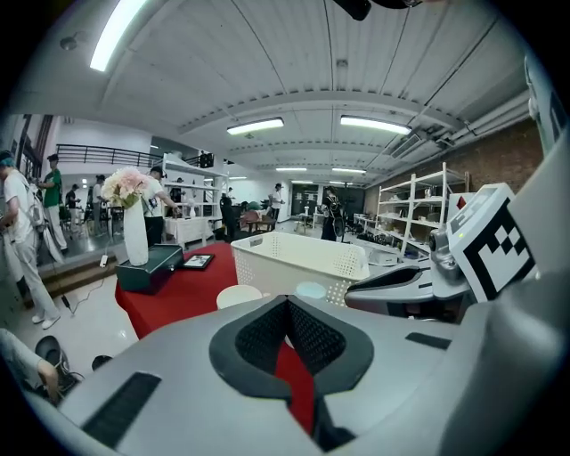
Question: Estimate the camera's range to the blue cup located at (x=312, y=289). Reply in plain English.
Answer: Relative to the camera, the blue cup located at (x=312, y=289) sits at a depth of 0.22 meters.

Question: Estimate the camera's range to the mug located at (x=239, y=296). Reply in plain English.
Answer: Relative to the camera, the mug located at (x=239, y=296) sits at a depth of 0.23 meters.

Question: Estimate the camera's range to the surface at (x=305, y=125). Reply in plain English.
Answer: Relative to the camera, the surface at (x=305, y=125) sits at a depth of 2.49 meters.

Question: Estimate the camera's range to the surface at (x=369, y=248). Reply in plain English.
Answer: Relative to the camera, the surface at (x=369, y=248) sits at a depth of 2.64 meters.

Question: Estimate the camera's range to the surface at (x=279, y=139). Reply in plain English.
Answer: Relative to the camera, the surface at (x=279, y=139) sits at a depth of 3.28 meters.

Question: Estimate the camera's range to the surface at (x=385, y=274). Reply in plain English.
Answer: Relative to the camera, the surface at (x=385, y=274) sits at a depth of 0.14 meters.

Question: Which of the surface at (x=332, y=171) and the surface at (x=197, y=243) is the camera farther from? Reply in plain English.
Answer: Between the surface at (x=332, y=171) and the surface at (x=197, y=243), the object deeper in the scene is the surface at (x=332, y=171).

